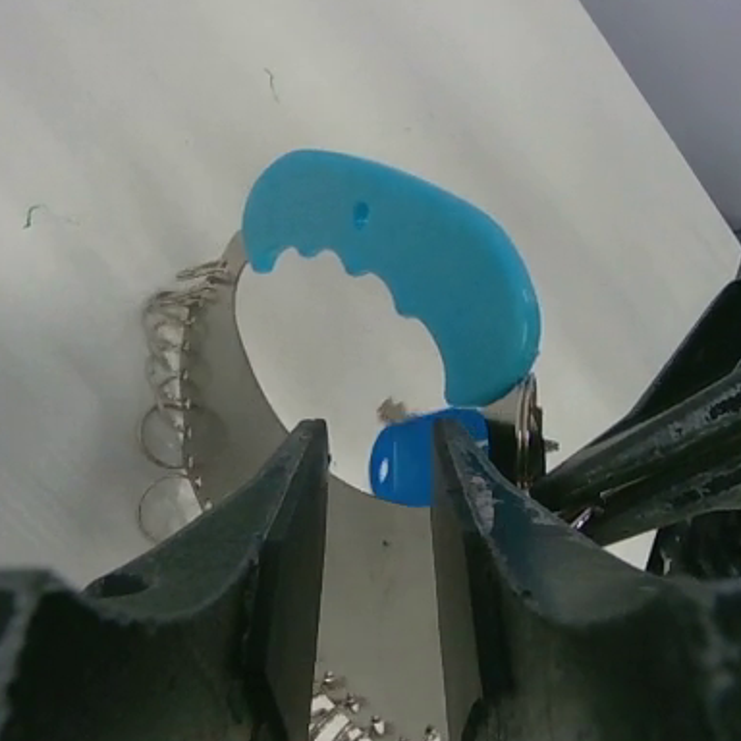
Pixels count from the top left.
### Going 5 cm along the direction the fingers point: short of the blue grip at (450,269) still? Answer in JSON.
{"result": false}

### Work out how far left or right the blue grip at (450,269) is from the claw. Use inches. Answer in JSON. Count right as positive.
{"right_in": 0.6}

